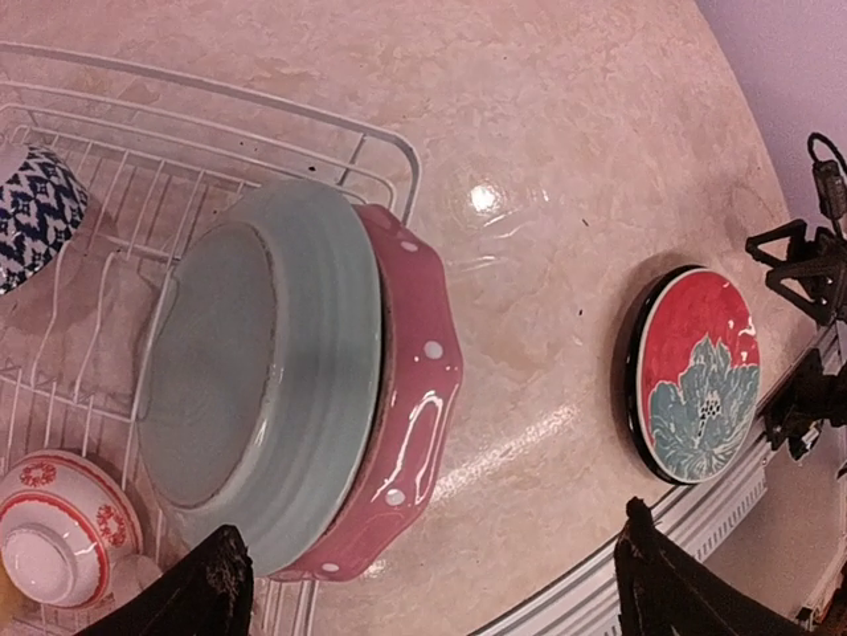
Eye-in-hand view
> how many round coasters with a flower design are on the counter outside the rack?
There is one flower coaster on the counter.
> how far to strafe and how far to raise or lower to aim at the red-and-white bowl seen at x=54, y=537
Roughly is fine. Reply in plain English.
I'd say 21 cm left and 10 cm down.
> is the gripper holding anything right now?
No, the gripper isn't holding anything.
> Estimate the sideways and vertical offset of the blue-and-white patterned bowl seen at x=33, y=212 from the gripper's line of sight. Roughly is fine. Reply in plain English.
Move 20 cm left and 6 cm up to align with the blue-and-white patterned bowl seen at x=33, y=212.
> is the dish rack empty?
No, it has dishes in it.
